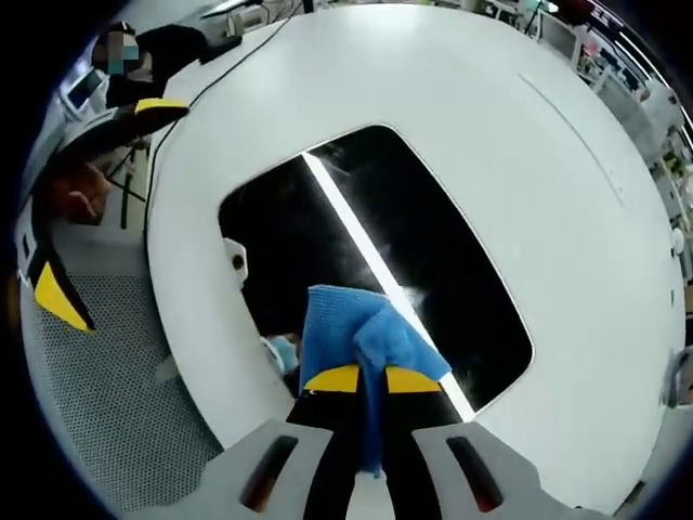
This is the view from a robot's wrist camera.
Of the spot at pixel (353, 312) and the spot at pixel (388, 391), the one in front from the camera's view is the spot at pixel (388, 391).
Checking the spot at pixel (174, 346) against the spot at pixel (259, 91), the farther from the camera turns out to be the spot at pixel (259, 91).
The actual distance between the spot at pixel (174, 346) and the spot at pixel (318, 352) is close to 13cm.
